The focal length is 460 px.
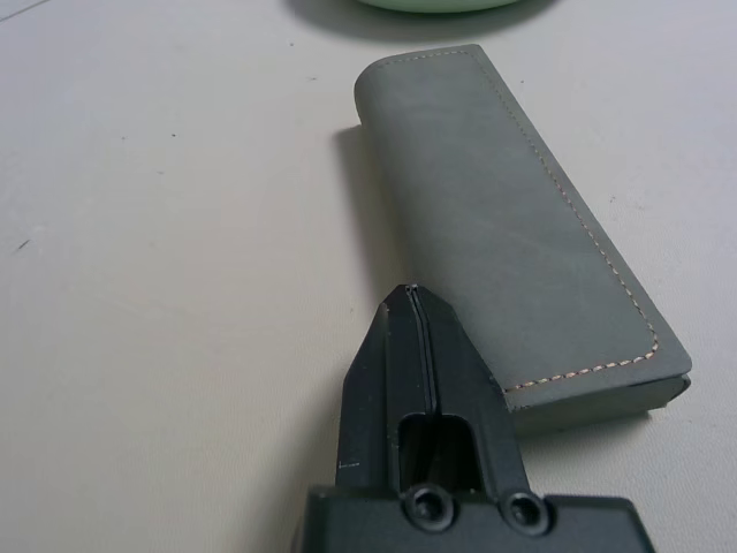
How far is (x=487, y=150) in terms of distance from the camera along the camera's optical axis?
144 mm

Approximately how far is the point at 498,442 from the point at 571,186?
91mm

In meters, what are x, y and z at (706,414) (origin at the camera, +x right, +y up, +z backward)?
(0.098, -0.038, -0.129)

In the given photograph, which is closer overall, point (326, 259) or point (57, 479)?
point (57, 479)

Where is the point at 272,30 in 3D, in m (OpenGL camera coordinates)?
(-0.059, 0.155, -0.277)

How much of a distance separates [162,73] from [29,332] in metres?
0.167

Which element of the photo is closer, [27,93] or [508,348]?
[508,348]

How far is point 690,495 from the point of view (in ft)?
0.384

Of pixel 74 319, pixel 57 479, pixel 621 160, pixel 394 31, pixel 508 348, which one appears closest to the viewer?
pixel 508 348

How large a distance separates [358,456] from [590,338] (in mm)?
65

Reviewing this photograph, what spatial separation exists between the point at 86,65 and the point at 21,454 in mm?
230

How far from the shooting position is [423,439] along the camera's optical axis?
0.257ft

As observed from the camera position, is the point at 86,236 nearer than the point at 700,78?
Yes

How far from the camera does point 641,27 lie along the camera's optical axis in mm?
255

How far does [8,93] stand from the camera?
248mm

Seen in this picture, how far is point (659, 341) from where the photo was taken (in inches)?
4.09

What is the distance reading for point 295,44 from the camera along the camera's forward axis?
0.265 metres

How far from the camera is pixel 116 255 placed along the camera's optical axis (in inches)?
6.94

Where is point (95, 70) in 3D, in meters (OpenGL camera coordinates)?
(-0.157, 0.122, -0.259)

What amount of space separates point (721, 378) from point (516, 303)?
0.254ft

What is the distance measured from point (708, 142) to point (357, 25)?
199mm

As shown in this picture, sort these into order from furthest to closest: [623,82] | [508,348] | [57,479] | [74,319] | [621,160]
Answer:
1. [623,82]
2. [621,160]
3. [74,319]
4. [57,479]
5. [508,348]

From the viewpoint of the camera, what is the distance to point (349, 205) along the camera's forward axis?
0.604ft
